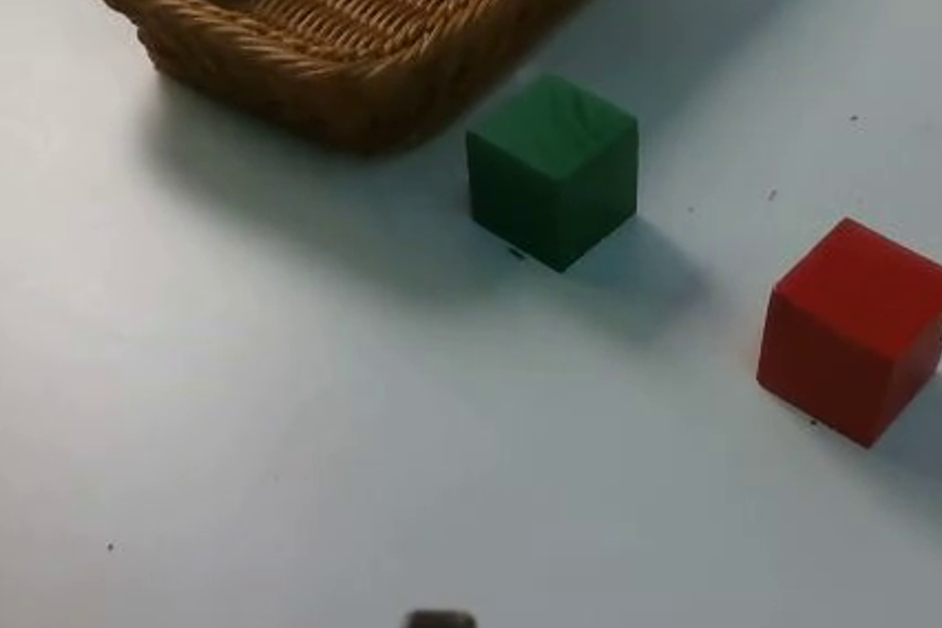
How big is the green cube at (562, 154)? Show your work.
Physical size ≈ 6.8 cm
Opposite edges: (511, 244), (596, 96)
Apparent size = sqrt((596 - 511)^2 + (244 - 96)^2) = 171 px
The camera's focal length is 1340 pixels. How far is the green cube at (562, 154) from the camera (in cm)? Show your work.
Depth = focal length * physical size / apparent size = 1340 * 6.8 / 171 = 53.3 cm
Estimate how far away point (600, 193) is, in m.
0.533
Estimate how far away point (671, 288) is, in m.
0.539
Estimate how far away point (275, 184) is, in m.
0.583
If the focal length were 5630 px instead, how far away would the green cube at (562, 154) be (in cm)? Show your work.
Depth = focal length * physical size / apparent size = 5630 * 6.8 / 171 = 223.9 cm
